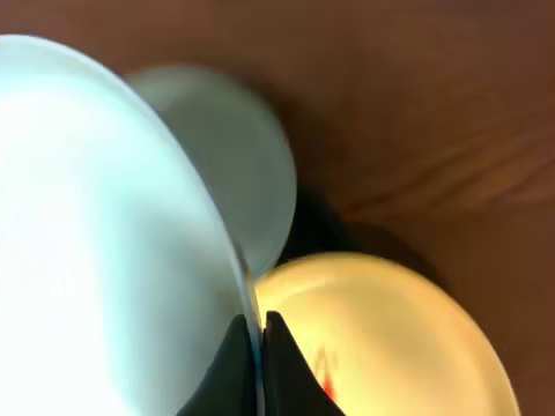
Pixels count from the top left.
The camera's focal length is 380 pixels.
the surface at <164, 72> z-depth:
34.4 cm
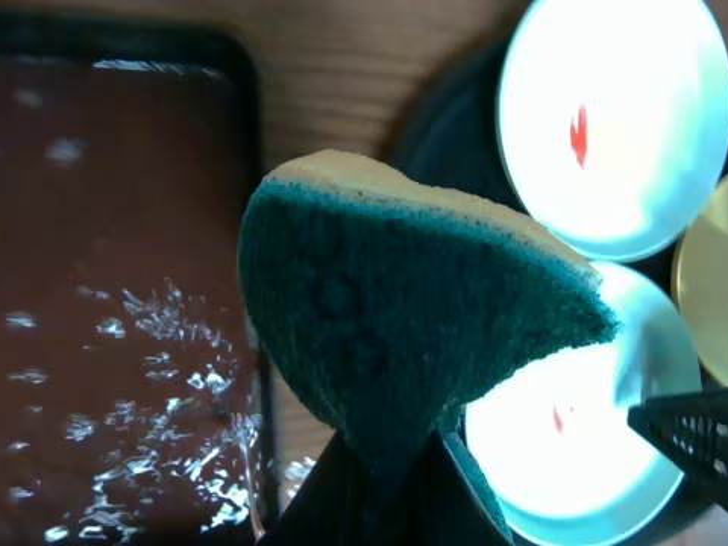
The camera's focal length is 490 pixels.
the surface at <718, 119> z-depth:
32.8 cm
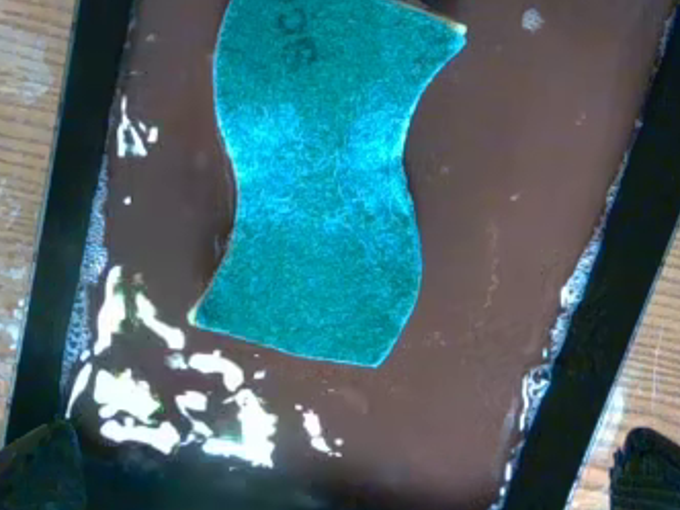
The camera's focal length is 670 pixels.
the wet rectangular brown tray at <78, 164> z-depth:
20.5 cm
